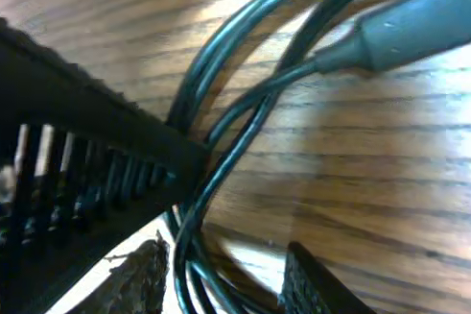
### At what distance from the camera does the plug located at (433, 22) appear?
Approximately 0.072 metres

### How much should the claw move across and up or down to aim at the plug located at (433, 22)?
Right by 0.048 metres / up by 0.067 metres

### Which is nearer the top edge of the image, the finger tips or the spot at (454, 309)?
The finger tips

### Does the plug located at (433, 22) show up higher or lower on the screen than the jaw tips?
Higher

